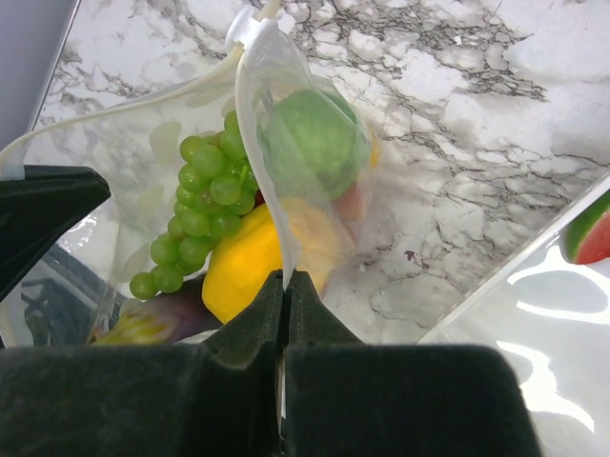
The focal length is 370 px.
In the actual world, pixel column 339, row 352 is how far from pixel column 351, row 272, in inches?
13.0 in

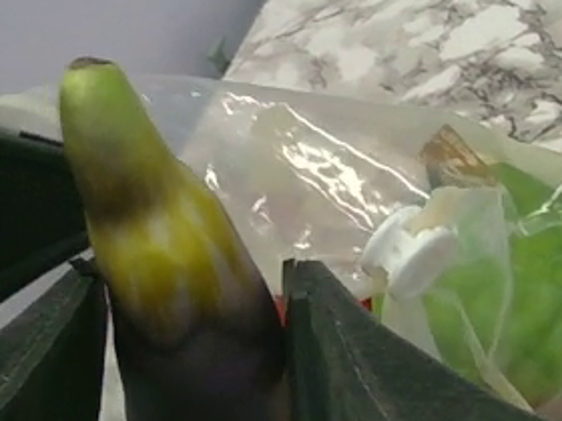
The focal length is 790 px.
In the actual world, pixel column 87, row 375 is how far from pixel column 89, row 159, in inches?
1.5 in

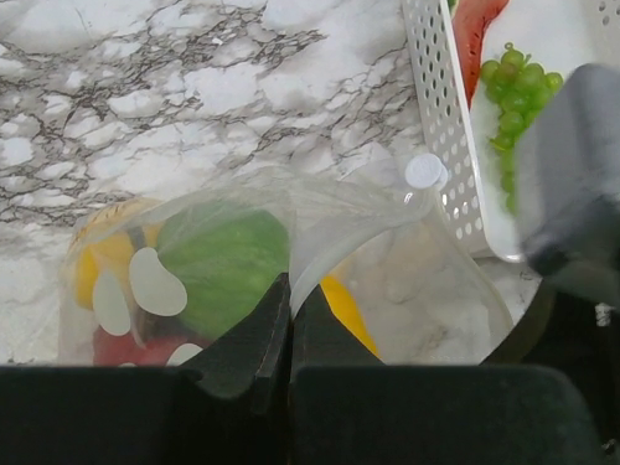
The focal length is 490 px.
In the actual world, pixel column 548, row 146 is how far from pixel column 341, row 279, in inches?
11.2 in

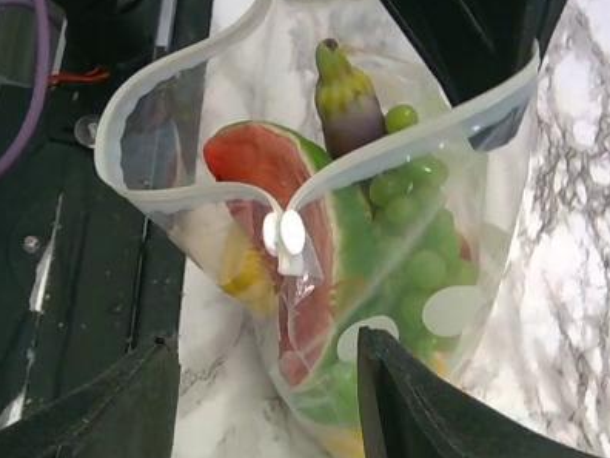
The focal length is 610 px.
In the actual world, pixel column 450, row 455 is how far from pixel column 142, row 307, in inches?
14.7 in

